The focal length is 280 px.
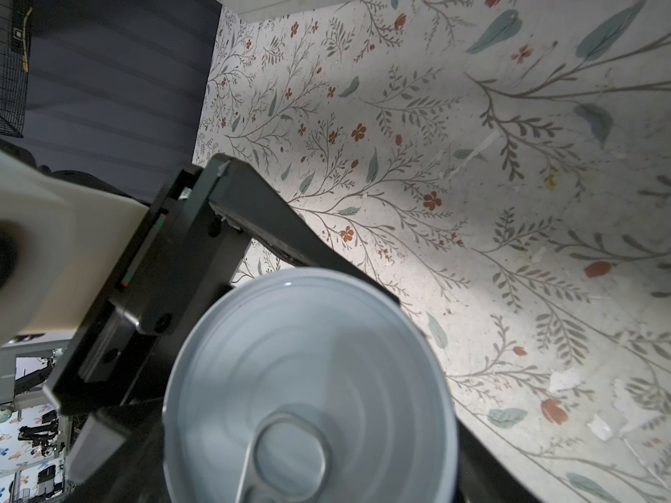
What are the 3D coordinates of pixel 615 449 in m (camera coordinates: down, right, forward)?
(0.095, 0.142, 0.165)

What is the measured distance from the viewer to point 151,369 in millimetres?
109

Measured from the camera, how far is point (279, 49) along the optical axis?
1.263ft

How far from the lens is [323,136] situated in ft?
1.048

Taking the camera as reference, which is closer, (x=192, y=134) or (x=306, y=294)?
(x=306, y=294)

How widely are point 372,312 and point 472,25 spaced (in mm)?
241

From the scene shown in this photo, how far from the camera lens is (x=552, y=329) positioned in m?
0.182

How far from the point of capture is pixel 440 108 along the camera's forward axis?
0.760 ft

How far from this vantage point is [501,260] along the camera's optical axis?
0.658 ft

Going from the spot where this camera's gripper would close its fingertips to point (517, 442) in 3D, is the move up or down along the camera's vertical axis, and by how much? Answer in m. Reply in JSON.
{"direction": "down", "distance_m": 0.062}

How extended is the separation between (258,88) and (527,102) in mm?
362

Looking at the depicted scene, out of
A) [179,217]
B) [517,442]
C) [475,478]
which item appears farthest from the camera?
[517,442]

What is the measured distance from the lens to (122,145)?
543 millimetres

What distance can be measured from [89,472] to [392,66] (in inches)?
12.42

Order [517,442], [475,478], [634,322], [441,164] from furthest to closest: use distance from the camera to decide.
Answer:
1. [441,164]
2. [517,442]
3. [634,322]
4. [475,478]

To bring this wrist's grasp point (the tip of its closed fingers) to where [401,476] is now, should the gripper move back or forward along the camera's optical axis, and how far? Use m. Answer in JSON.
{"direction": "back", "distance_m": 0.023}

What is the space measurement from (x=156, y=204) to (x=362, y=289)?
0.089 m

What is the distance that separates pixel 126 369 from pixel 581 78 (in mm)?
274

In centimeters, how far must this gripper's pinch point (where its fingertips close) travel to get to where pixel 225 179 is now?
8.1

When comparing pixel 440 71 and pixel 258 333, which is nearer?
pixel 258 333

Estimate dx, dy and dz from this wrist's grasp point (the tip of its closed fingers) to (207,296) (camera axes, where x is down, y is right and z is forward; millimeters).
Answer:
(-29, -46, 28)

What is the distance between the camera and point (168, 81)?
0.555 m

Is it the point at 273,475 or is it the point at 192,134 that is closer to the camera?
the point at 273,475

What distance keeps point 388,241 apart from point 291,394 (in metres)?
0.194

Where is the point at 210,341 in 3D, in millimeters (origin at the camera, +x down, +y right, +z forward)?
(24, -37, 79)

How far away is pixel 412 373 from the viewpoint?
0.074 m

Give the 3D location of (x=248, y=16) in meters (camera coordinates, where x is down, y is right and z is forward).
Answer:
(-0.349, -0.139, 0.426)
